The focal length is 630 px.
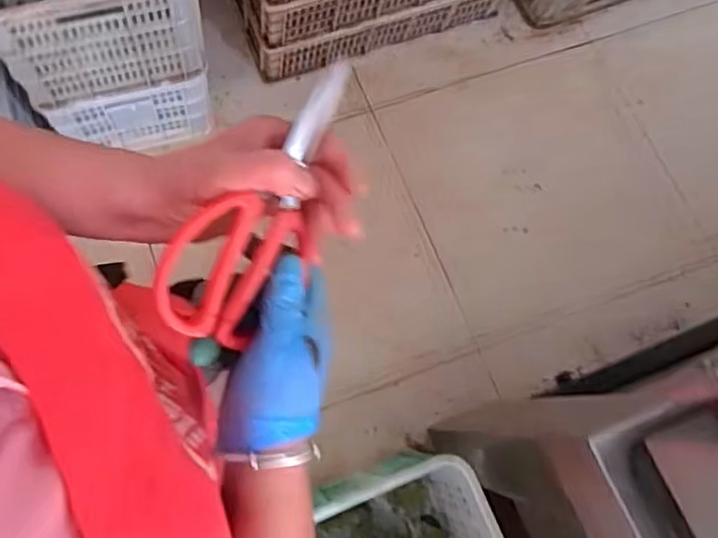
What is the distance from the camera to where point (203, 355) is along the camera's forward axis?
352 mm

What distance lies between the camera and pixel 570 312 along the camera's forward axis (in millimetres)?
1515

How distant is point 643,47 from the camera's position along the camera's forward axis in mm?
1762

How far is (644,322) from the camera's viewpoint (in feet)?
5.051

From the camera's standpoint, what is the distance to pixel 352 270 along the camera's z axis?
4.832 ft

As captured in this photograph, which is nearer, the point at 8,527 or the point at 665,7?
the point at 8,527

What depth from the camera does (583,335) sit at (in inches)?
59.20

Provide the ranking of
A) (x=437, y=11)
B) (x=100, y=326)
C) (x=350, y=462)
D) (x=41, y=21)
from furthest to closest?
(x=437, y=11)
(x=350, y=462)
(x=41, y=21)
(x=100, y=326)

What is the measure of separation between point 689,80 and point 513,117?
1.774ft

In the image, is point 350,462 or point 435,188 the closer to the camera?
point 350,462

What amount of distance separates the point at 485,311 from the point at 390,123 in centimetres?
50.1

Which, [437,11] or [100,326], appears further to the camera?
[437,11]

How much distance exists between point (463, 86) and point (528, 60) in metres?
0.205

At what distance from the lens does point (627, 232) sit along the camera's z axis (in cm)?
161.4

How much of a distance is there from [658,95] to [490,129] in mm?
481

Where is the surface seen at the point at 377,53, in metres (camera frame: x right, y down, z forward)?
(0.040, -0.557, 1.585)

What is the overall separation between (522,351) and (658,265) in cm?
40.3

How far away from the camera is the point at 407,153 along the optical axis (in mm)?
1579

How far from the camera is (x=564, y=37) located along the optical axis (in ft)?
5.613

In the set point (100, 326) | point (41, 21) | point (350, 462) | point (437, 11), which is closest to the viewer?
point (100, 326)

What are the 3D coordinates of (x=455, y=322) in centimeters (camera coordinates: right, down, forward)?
(20.0, 10.7, 147.5)

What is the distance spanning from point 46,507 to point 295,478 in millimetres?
164

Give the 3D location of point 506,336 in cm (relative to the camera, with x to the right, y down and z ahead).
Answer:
(30.9, 13.5, 148.7)
